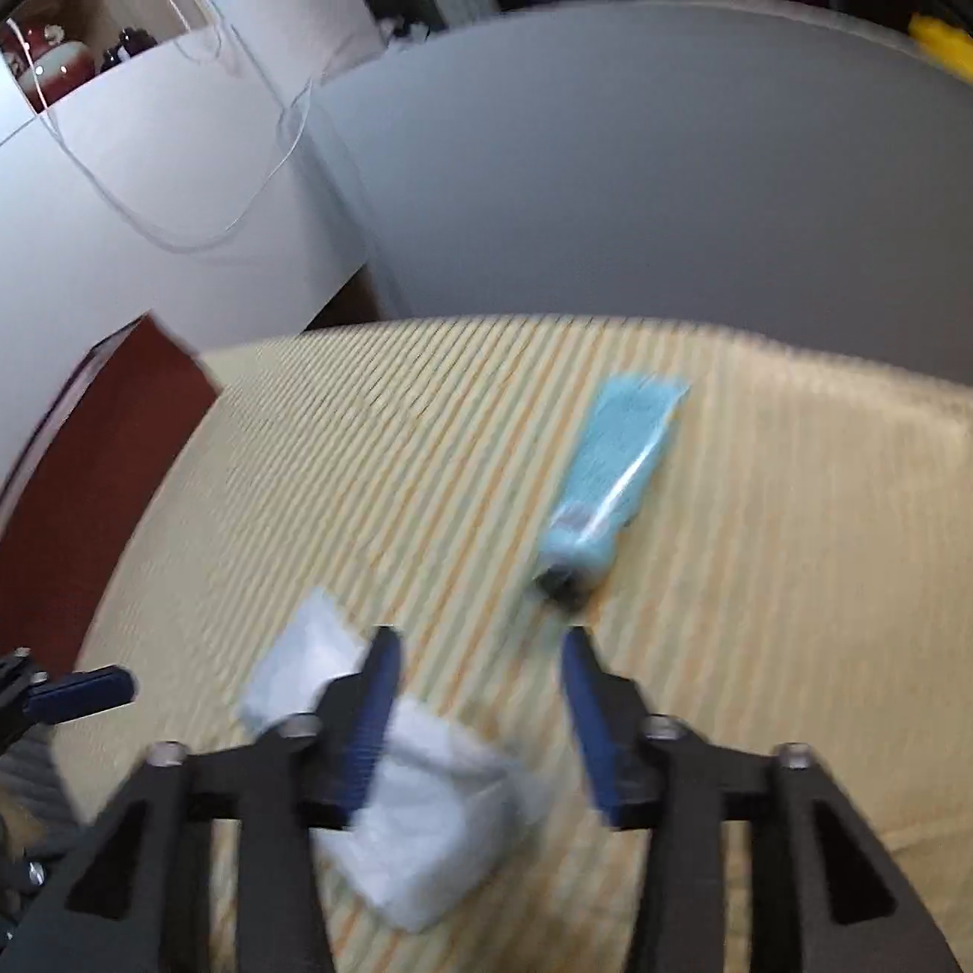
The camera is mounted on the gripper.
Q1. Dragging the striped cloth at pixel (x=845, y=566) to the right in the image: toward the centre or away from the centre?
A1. away from the centre

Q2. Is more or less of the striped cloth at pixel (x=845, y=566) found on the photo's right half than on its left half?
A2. more

